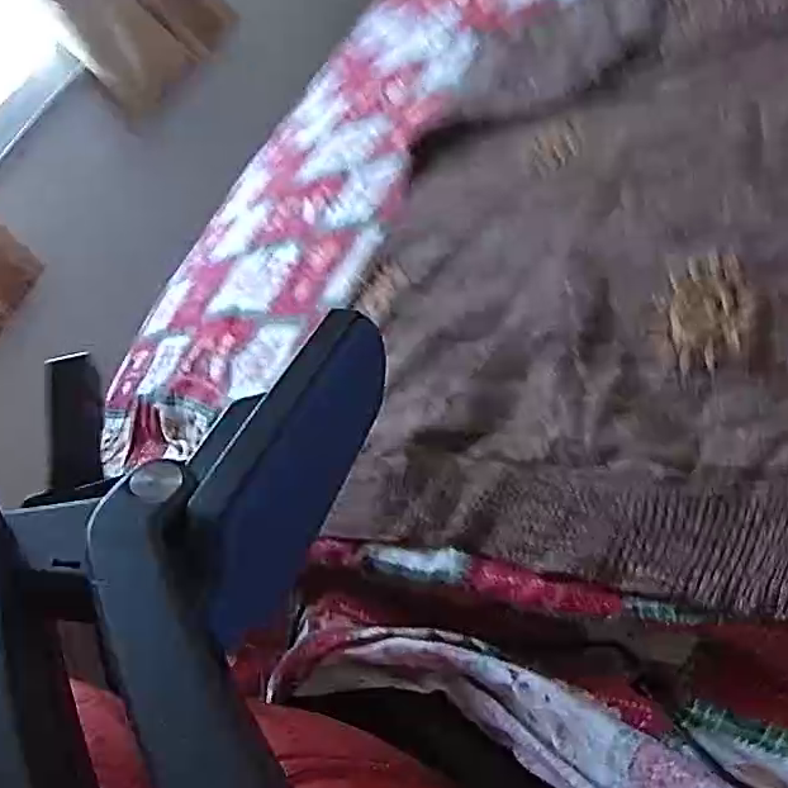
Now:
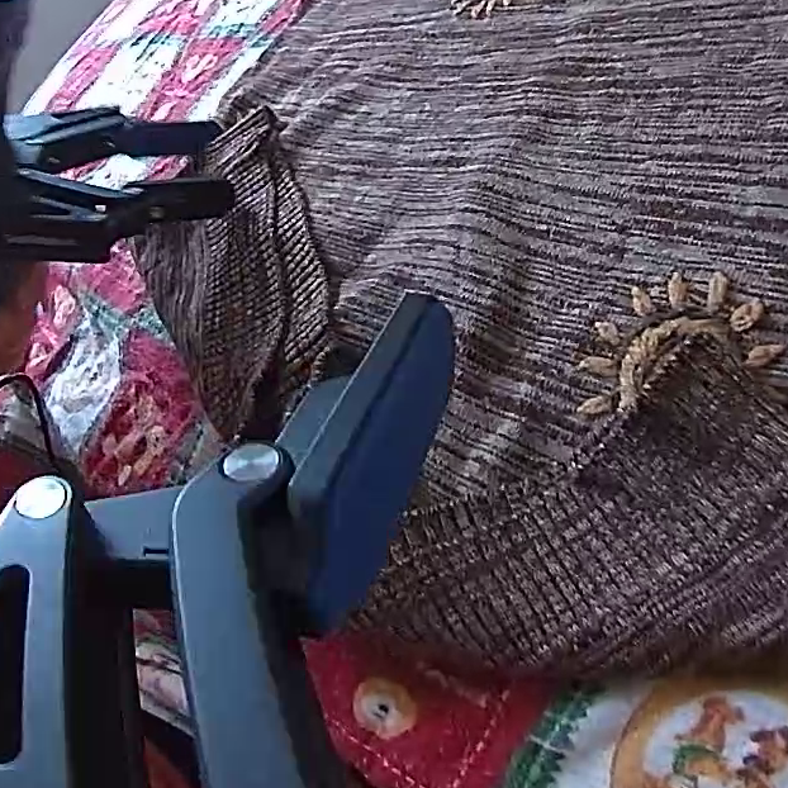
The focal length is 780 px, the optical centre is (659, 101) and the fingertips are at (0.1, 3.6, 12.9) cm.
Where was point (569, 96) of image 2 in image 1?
[614, 197]
